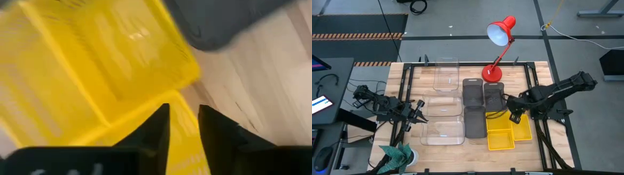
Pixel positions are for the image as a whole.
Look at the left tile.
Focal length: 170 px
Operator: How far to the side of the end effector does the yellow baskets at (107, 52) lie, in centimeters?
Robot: 9.0 centimeters left
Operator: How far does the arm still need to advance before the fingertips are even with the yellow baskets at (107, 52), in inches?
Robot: 4.7 inches
